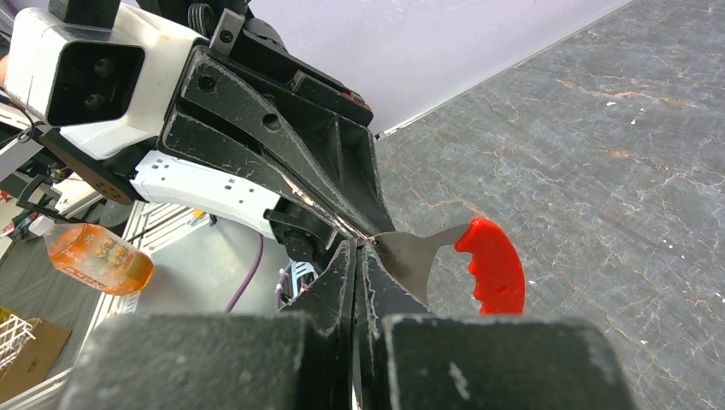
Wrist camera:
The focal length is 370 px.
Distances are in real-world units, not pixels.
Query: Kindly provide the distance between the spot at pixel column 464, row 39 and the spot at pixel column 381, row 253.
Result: About 62.4cm
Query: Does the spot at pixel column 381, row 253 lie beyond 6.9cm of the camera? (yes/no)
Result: Yes
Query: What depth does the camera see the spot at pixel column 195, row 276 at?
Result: About 66.7cm
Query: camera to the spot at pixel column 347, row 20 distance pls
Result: About 61.1cm
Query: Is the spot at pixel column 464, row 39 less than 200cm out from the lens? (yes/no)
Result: Yes
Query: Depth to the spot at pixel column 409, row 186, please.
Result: About 57.2cm
